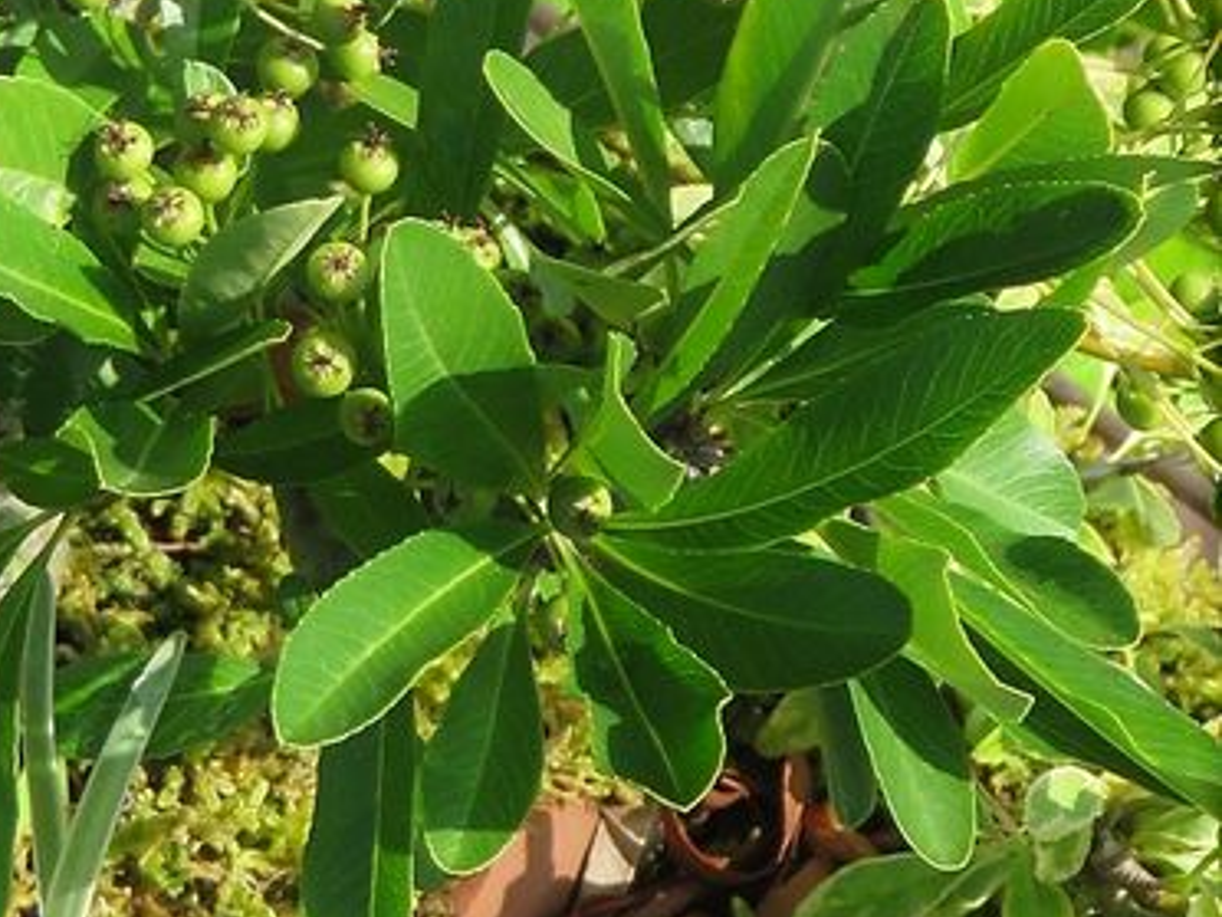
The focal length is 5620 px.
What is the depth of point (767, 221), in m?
0.623
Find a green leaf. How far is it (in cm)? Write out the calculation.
Pixel: (868, 428)
Opposite edges: (645, 553), (1079, 313)
Size in pixels = sqrt((1079 - 645)^2 + (553 - 313)^2) = 496 px
Real size ≈ 5.5 cm
Depth = focal length * real size / size in pixels = 5620 * 5.5 / 496 = 62.3 cm
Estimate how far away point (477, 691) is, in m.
0.649
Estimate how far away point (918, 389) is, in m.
0.624
